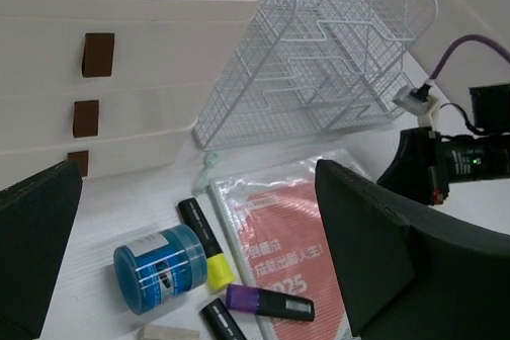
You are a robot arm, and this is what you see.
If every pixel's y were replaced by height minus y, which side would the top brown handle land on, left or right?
Left
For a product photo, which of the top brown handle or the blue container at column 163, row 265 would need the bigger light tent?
The blue container
